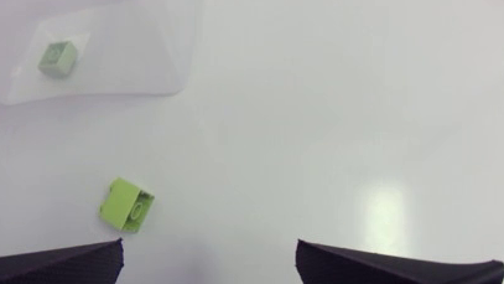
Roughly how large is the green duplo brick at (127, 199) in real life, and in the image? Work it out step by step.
Real size ≈ 3.1 cm
Edge pixels: (113, 227), (135, 185)
Apparent size = sqrt((135 - 113)^2 + (227 - 185)^2) = 47 px
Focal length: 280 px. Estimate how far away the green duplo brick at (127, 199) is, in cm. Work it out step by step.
Depth = focal length * real size / apparent size = 280 * 3.1 / 47 = 18.5 cm
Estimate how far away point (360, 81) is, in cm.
21.0
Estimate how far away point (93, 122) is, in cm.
23.3
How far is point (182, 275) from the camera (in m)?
0.193
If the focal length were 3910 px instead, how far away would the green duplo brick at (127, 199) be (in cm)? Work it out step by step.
Depth = focal length * real size / apparent size = 3910 * 3.1 / 47 = 257.9 cm
